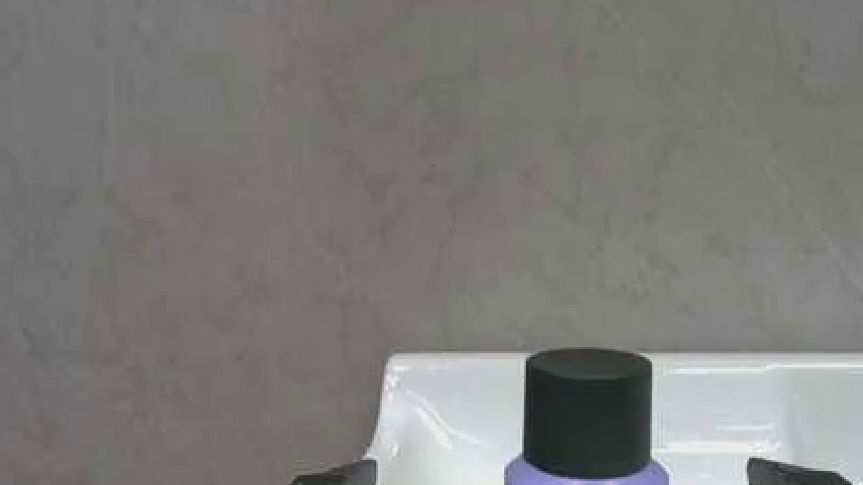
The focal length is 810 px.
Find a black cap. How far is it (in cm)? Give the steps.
Location: (589, 393)
Edge pixels: (525, 413), (651, 413)
Size in pixels = 651 - 525 = 126 px
True size ≈ 3.3 cm
Depth = focal length * true size / size in pixels = 810 * 3.3 / 126 = 21.2 cm
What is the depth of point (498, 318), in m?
0.460
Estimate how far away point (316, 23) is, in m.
0.435
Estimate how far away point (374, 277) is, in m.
0.457
